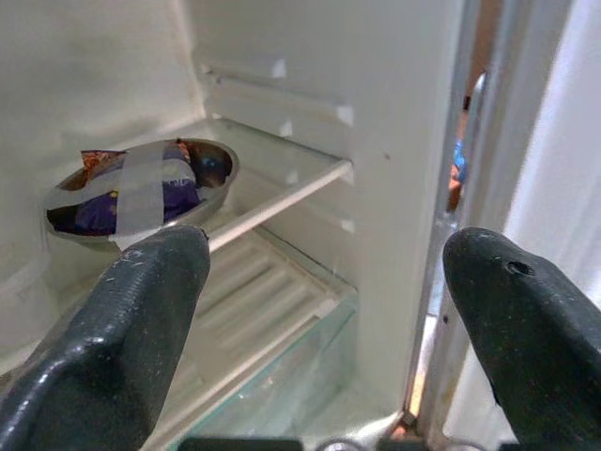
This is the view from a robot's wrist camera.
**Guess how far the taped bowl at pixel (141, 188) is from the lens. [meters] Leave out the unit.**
0.313

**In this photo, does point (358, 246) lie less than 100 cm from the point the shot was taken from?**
yes

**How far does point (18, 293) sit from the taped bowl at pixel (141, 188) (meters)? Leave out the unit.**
0.119

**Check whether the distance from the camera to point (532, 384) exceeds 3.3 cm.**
yes

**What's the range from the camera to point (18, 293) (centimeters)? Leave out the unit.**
22.4

